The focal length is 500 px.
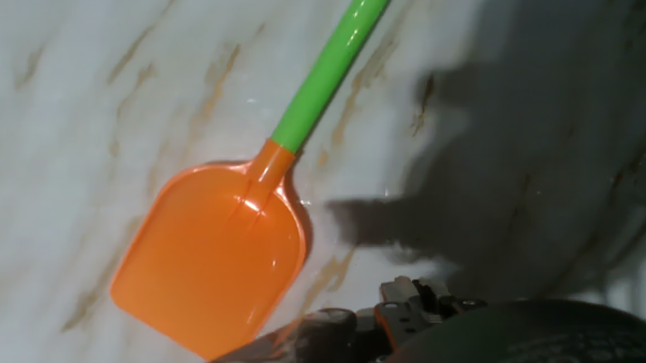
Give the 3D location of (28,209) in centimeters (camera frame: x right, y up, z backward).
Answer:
(-20.2, -2.0, -34.9)

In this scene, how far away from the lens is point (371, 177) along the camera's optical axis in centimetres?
35.0

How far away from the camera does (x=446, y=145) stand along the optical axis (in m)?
0.349

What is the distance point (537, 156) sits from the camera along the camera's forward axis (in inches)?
13.78

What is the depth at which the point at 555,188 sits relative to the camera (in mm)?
351

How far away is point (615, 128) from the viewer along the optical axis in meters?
0.349

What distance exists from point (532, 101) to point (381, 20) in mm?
118

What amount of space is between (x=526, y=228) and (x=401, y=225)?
3.43 inches

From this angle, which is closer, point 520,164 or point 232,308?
point 232,308

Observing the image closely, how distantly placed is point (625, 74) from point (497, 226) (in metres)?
0.136

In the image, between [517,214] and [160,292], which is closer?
[160,292]

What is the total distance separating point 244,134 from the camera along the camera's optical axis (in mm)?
347

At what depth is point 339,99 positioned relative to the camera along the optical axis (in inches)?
13.64

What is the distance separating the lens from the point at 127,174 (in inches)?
13.71

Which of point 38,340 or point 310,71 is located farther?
point 38,340

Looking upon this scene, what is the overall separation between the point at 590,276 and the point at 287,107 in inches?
9.52

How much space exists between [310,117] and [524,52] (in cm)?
15.6

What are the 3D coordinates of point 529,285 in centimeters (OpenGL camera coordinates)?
(14.5, -7.3, -35.5)

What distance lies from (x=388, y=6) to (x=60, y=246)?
27.9 centimetres

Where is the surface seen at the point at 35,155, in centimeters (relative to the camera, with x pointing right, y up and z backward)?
(-19.7, 1.8, -34.7)

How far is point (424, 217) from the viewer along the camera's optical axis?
35.2 cm
